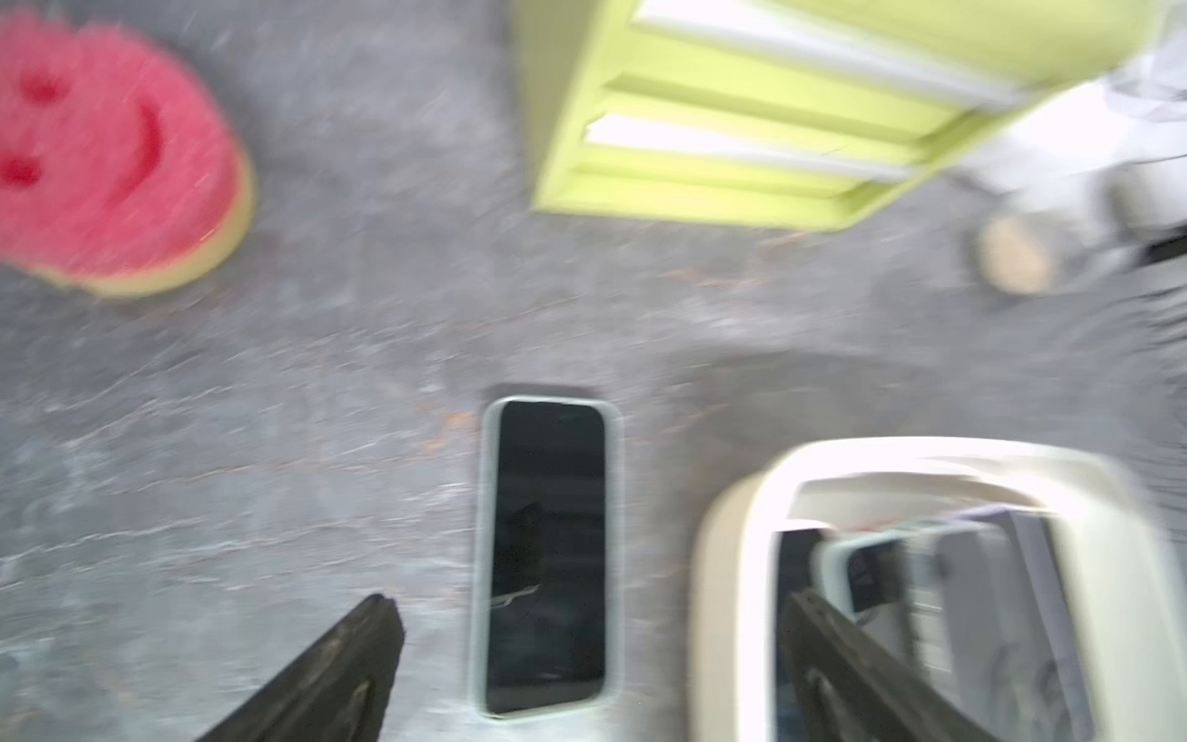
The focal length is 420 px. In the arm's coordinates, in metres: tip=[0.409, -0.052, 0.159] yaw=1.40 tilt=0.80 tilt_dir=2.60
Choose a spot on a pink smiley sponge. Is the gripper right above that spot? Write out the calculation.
Pink smiley sponge: pixel (110, 154)
Spot straight below the gripper: (498, 546)
Offset right in the image: about -0.170 m
Offset up in the image: about 0.151 m
Image right, in the arm's axes = (cos(yaw), sin(yaw)) = (cos(1.40), sin(1.40)) = (0.170, 0.985)
Image up, in the arm's axes = (-sin(yaw), cos(yaw)) = (-0.985, 0.170)
Move = offset right * image right + offset up * image up = -0.170 * (0.170, 0.985) + 0.151 * (-0.985, 0.170) = (-0.178, -0.142) m
Target = tip + move = (0.409, -0.052) + (-0.178, -0.142) = (0.231, -0.194) m
Length of the move = sqrt((-0.178)^2 + (-0.142)^2) = 0.228 m
Lined up (within 0.02 m)? 0.228 >= 0.02, so no
